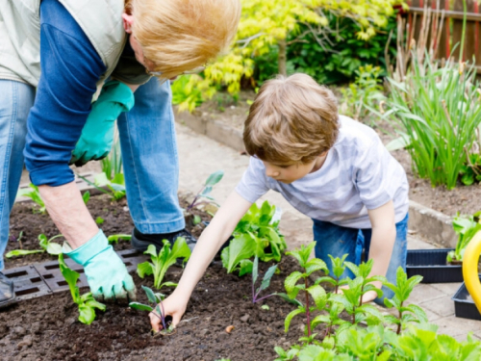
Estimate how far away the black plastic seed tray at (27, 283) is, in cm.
252.9
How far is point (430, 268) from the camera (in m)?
2.670
